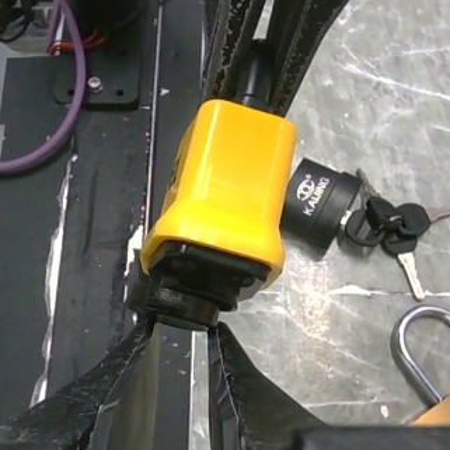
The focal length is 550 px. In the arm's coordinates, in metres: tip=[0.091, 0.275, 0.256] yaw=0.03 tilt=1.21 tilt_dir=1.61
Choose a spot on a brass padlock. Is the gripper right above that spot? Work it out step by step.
Brass padlock: at (447, 410)
Spot straight below the gripper: (181, 334)
Error right in the picture ~ 0.160 m
Error up in the picture ~ -0.001 m
Picture right, in the arm's axes = (cos(yaw), sin(yaw)) = (cos(0.03), sin(0.03)) = (1.000, 0.030)
Picture up, in the arm's axes = (-sin(yaw), cos(yaw)) = (-0.030, 1.000)
Move = error right * picture right + error up * picture up = 0.160 * (1.000, 0.030) + (-0.001) * (-0.030, 1.000) = (0.160, 0.004) m
New position = tip + move = (0.091, 0.275) + (0.160, 0.004) = (0.251, 0.279) m
Distance to move = sqrt(0.160**2 + 0.004**2) = 0.160 m
Lined up (within 0.02 m)? 0.160 >= 0.02, so no
